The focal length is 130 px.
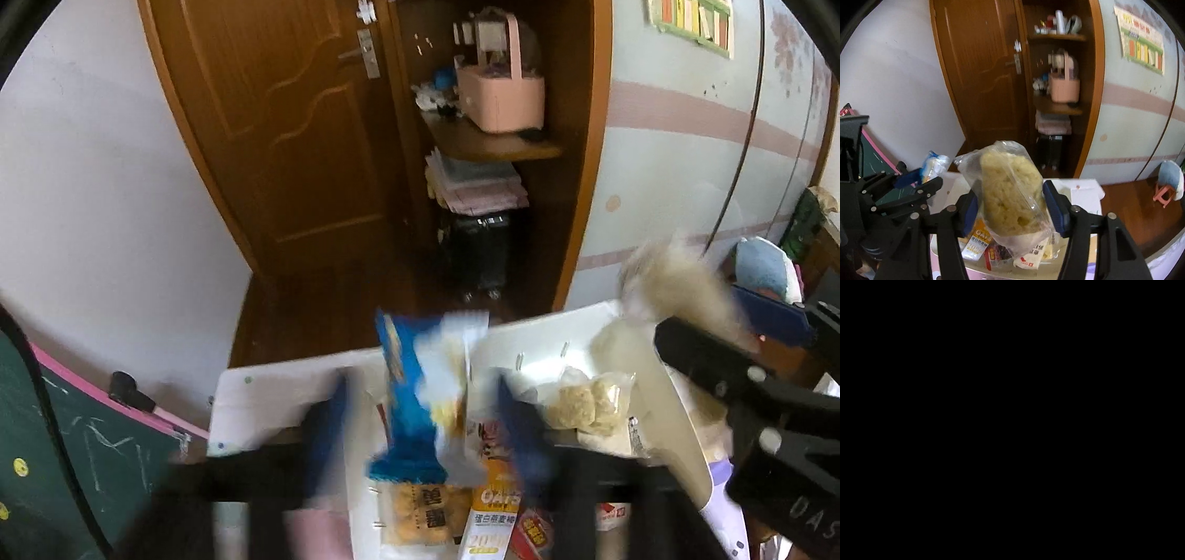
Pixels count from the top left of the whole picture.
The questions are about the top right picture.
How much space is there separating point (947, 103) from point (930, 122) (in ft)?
1.116

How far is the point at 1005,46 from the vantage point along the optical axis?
0.914 m

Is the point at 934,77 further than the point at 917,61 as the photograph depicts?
Yes

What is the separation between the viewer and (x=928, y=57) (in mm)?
848

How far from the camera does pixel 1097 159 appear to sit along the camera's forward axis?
0.798 meters

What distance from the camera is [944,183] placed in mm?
457

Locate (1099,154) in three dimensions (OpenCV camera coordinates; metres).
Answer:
(0.595, 0.039, 0.768)

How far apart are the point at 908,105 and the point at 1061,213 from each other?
3.857 feet

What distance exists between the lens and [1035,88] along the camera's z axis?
3.210 feet

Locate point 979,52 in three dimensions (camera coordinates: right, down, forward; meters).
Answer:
(-0.313, -0.905, 0.972)

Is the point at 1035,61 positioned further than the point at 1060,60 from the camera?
Yes

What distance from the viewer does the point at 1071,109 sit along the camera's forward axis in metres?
0.674

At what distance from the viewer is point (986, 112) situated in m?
1.419

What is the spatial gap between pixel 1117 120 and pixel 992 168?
798 millimetres

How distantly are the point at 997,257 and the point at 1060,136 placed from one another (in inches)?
37.19

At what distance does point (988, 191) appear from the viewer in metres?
0.112
